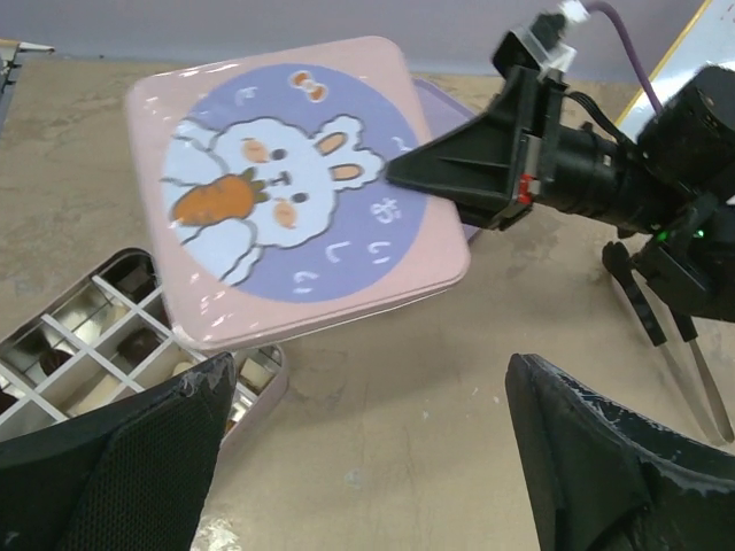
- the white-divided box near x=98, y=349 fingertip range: 33.2 cm
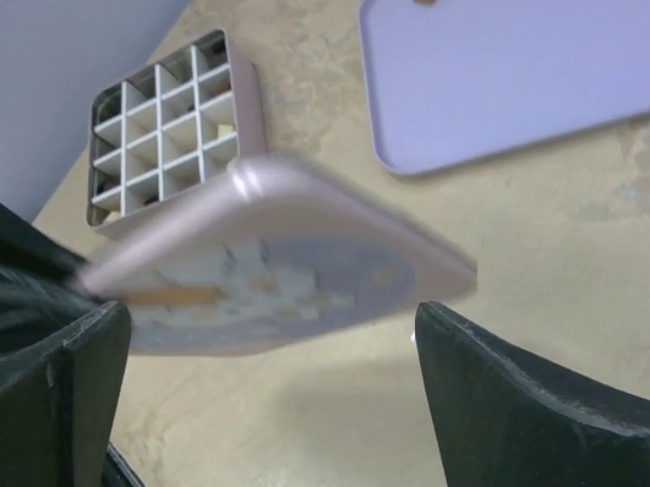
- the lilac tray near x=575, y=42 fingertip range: 39.1 cm
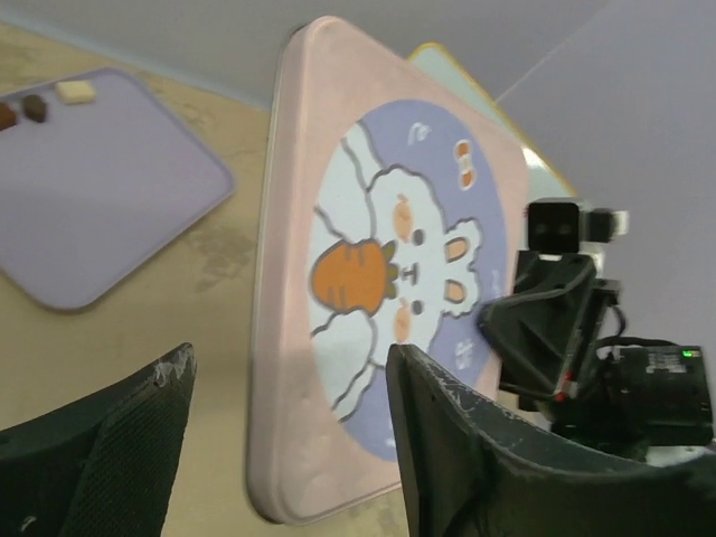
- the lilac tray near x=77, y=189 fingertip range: 43.9 cm
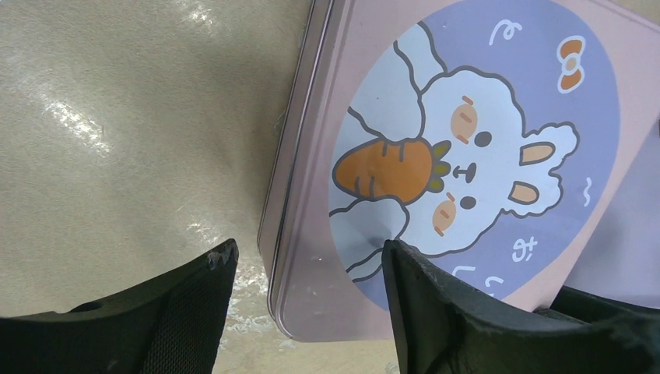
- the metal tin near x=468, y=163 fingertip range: 8.1 cm
